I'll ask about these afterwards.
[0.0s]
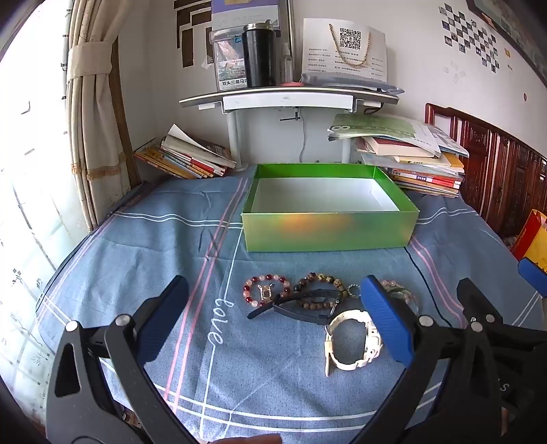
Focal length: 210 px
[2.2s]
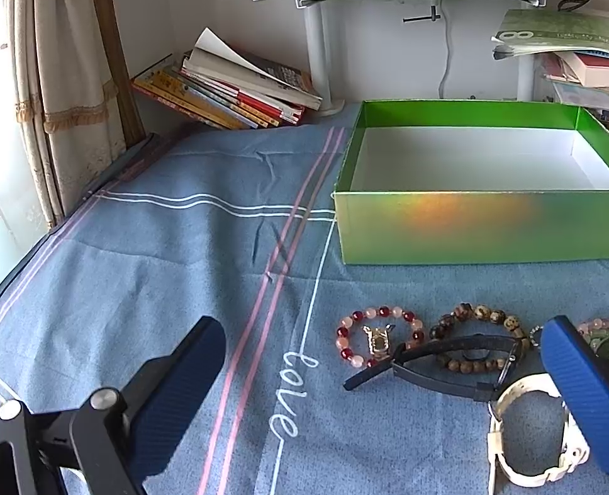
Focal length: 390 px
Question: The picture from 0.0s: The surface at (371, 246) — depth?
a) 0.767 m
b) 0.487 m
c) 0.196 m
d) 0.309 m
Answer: d

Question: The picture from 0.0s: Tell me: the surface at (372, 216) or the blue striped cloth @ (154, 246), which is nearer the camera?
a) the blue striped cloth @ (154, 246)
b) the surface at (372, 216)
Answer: b

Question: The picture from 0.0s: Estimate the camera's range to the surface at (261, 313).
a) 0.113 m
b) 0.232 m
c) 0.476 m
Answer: b

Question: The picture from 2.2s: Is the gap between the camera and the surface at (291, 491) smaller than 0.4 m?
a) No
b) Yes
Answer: b

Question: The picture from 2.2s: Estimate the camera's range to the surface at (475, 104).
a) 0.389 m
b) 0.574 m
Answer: a

